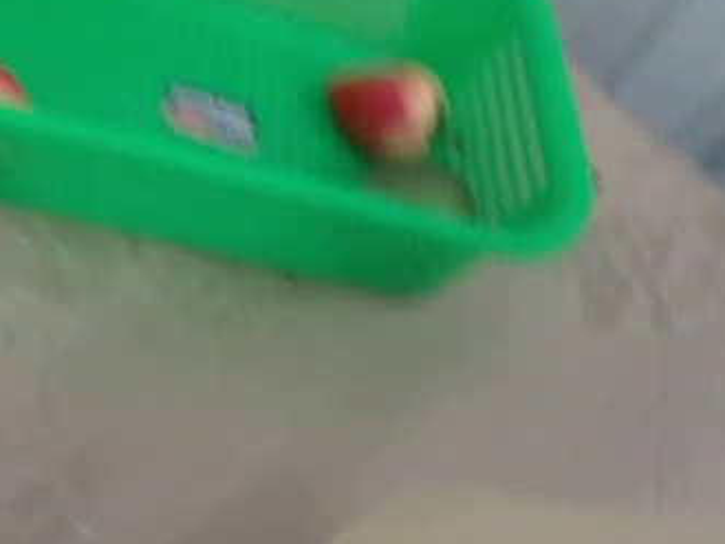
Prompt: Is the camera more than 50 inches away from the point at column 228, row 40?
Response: nope

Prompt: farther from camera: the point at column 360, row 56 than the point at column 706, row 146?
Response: nope

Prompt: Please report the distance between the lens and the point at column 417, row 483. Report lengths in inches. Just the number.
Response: 16.9

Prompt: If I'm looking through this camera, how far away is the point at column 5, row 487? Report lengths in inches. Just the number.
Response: 13.4

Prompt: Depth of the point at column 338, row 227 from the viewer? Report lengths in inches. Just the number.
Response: 16.4

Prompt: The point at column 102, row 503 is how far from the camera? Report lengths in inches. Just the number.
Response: 14.0

